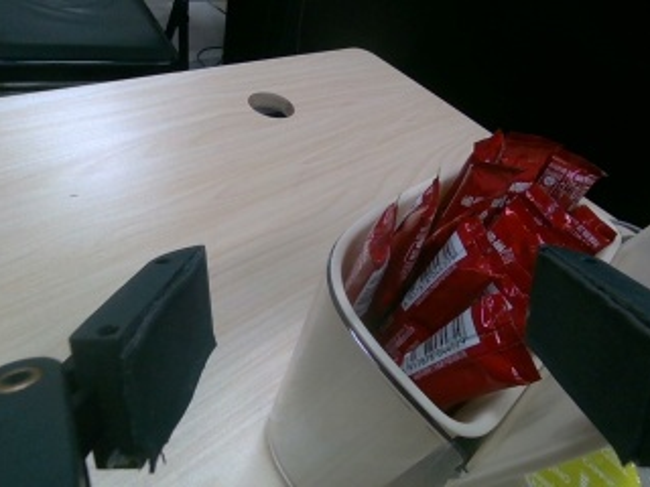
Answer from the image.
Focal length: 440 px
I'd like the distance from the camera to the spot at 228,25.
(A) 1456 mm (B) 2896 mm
A

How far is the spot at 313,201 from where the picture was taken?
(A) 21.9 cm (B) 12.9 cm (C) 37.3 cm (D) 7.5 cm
C

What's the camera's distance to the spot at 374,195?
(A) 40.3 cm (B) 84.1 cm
A

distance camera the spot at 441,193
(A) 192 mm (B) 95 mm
A

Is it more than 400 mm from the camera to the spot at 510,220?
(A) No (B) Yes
A

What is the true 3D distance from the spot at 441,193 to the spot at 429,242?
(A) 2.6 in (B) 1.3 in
B

